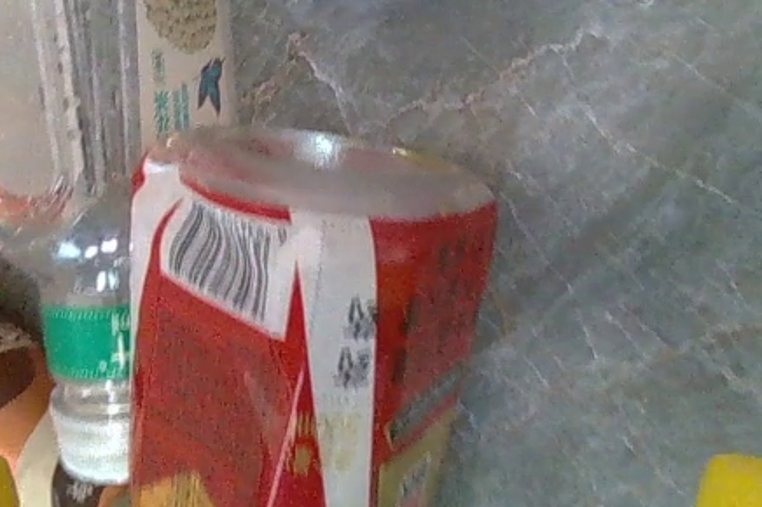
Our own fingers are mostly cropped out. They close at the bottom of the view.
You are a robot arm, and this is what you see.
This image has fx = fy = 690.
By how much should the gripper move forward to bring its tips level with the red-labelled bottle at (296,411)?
2.0 centimetres

